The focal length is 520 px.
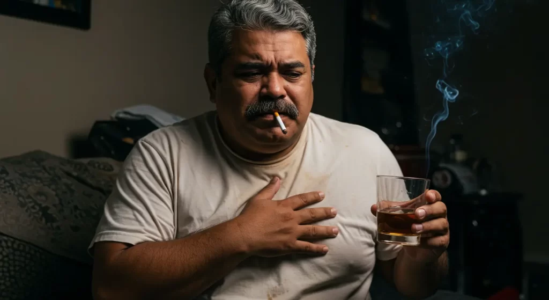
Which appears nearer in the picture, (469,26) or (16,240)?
(16,240)

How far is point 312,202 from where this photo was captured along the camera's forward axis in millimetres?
1370

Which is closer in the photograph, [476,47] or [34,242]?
[34,242]

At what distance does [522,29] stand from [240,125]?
1.75m

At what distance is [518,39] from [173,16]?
1.97m

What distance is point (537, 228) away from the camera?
2.45 meters

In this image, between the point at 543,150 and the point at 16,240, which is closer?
the point at 16,240

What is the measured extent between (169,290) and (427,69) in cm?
232

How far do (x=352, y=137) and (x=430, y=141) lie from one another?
1.44 m

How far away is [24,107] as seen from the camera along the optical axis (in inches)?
94.9

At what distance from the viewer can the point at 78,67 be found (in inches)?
104

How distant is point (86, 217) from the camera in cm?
174

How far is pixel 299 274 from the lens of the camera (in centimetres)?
135

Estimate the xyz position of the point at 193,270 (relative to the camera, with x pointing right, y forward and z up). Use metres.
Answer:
(-0.19, 1.24, -0.29)

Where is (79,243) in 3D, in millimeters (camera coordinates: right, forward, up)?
(-625, 1668, -301)

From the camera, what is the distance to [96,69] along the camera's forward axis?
9.02 ft

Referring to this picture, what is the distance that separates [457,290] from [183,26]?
2236 millimetres

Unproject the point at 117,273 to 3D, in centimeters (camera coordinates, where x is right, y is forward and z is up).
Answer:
(-38, 126, -30)

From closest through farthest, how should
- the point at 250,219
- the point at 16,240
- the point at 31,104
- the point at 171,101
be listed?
the point at 250,219
the point at 16,240
the point at 31,104
the point at 171,101

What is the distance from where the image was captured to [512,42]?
2.52 meters

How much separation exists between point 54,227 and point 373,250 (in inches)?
38.6

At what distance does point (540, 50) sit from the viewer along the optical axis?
2.45 meters

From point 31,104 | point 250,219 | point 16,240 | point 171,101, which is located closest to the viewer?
point 250,219
